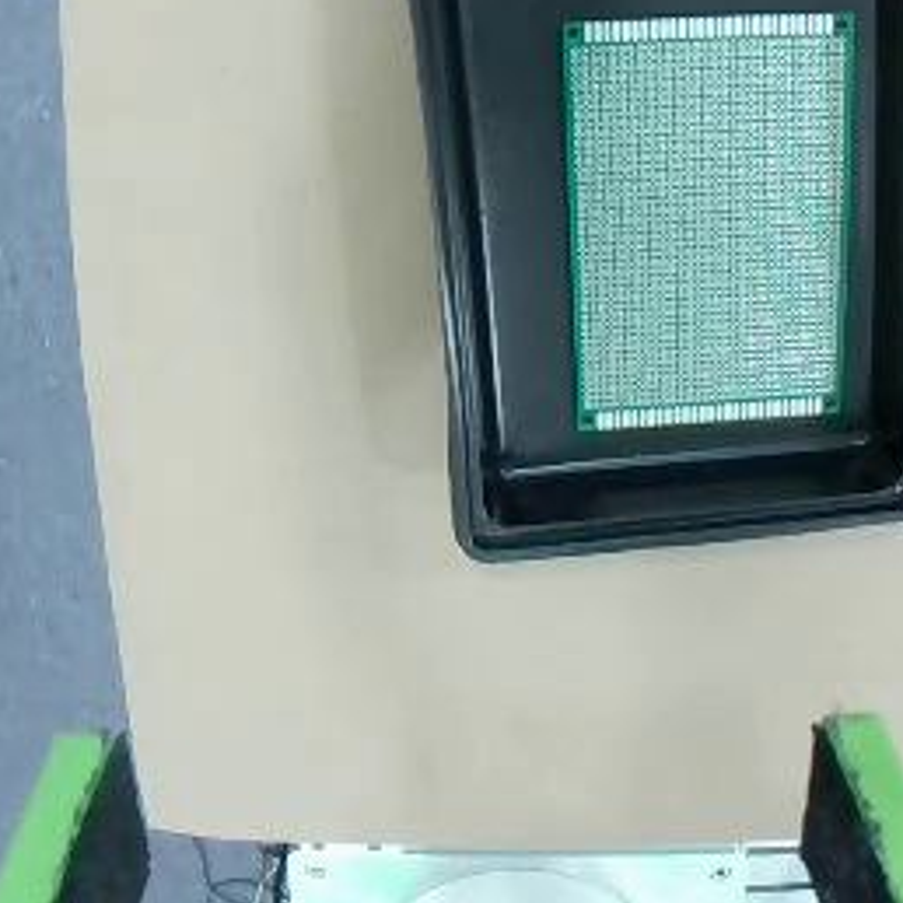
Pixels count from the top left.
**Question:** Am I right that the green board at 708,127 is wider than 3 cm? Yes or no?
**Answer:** yes

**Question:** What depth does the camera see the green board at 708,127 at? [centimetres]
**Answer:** 33.8 cm

